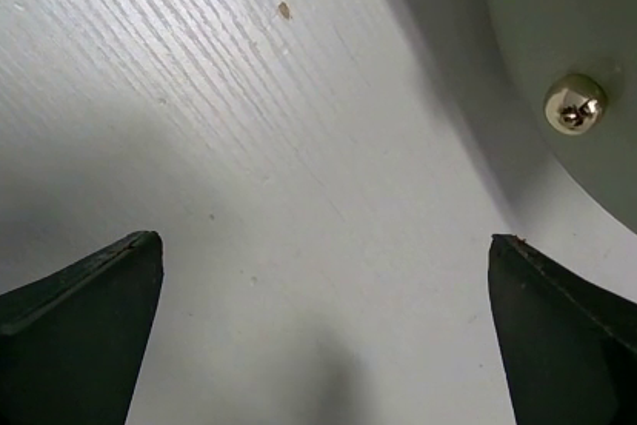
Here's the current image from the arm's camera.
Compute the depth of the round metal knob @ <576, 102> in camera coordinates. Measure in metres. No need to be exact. 0.23 m
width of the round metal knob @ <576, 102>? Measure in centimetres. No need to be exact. 2 cm
